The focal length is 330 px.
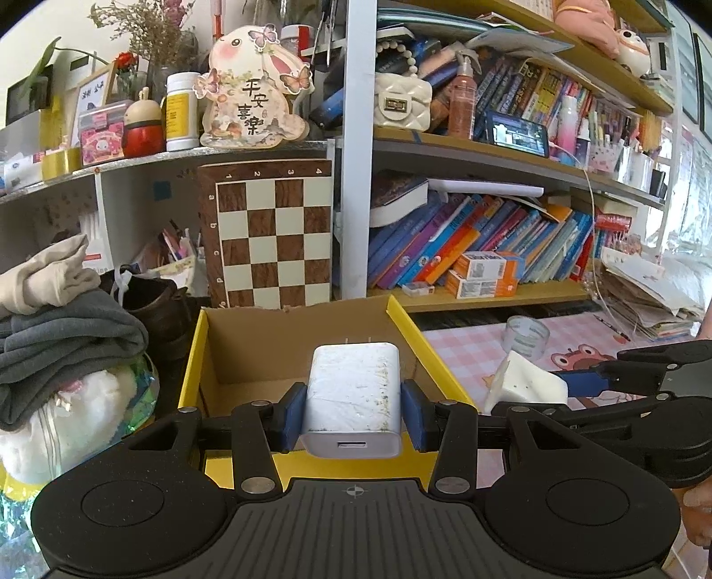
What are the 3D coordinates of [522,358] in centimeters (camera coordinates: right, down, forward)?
(11.0, 3.4, 19.9)

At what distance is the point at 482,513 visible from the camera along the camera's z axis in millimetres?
52

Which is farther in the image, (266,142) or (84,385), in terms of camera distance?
(266,142)

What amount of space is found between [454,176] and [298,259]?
0.52 m

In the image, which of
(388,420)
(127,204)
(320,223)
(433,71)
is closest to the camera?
(388,420)

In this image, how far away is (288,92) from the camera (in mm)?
349

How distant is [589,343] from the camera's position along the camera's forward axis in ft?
1.83

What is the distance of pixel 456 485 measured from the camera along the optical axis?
0.06 meters

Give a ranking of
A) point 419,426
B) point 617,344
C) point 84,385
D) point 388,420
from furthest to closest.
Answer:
1. point 617,344
2. point 84,385
3. point 388,420
4. point 419,426

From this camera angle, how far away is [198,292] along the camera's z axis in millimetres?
518

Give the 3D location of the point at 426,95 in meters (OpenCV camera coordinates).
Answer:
(0.103, -0.315, 0.413)

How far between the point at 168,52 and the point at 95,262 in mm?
406

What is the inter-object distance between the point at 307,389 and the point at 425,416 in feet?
0.18

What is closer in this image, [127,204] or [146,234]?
[127,204]

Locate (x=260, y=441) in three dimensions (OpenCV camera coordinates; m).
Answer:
(-0.025, 0.034, 0.078)

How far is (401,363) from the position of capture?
39.5 cm

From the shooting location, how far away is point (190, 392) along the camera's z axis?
0.26 meters

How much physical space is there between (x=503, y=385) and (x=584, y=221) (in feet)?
2.49

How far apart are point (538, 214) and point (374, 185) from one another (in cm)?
36.1

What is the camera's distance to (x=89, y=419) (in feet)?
0.70

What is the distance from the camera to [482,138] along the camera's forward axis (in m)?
0.52

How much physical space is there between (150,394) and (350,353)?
11.27 inches

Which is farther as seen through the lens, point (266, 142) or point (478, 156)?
point (478, 156)
